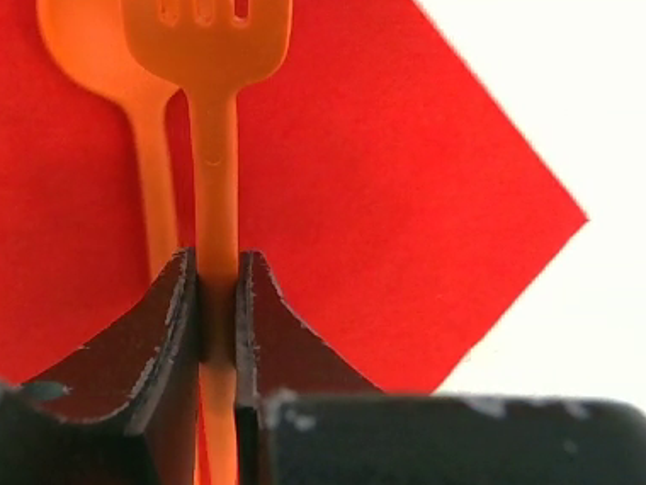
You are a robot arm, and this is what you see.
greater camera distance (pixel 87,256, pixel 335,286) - Pixel 335,286
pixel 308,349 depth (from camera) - 9.1 cm
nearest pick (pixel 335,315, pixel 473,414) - Pixel 473,414
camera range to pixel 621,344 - 25.9 cm
